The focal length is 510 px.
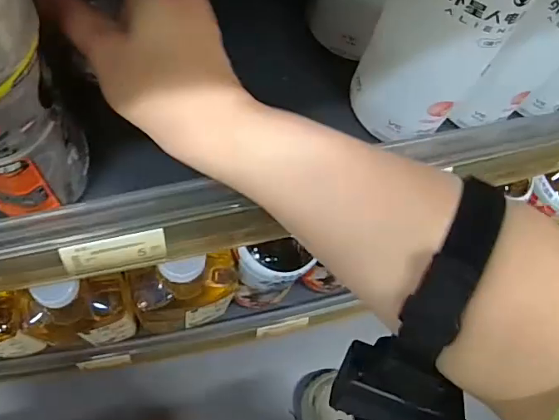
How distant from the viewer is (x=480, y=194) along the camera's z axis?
207mm

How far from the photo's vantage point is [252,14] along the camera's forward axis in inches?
14.95

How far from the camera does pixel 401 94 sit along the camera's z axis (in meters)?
0.300

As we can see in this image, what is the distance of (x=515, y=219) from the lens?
0.643 ft

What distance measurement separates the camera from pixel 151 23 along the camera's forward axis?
0.699ft

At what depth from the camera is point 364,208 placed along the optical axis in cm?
20.3

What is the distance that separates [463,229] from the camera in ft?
0.648

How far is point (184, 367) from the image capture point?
74.9 cm
